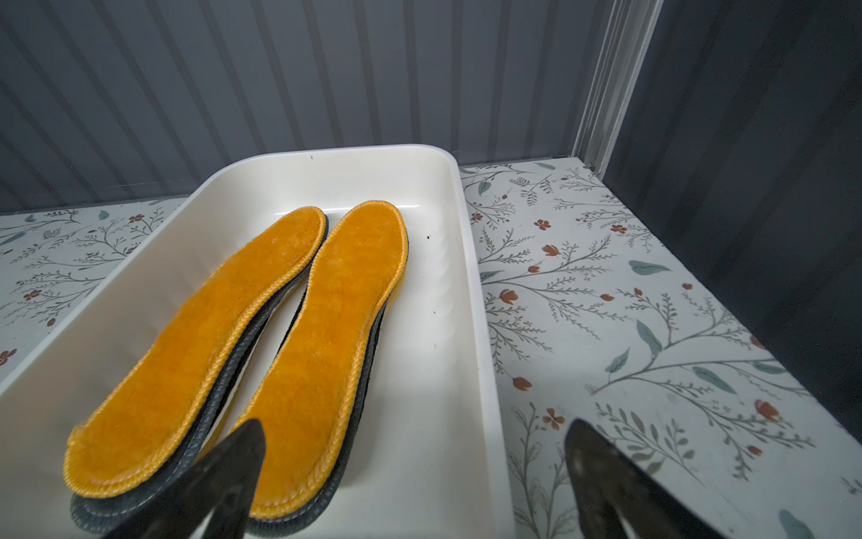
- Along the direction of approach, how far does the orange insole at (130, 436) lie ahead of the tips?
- 0.043 metres
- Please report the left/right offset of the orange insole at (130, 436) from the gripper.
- left 0.156 metres
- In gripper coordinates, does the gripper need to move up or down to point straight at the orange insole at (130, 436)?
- down
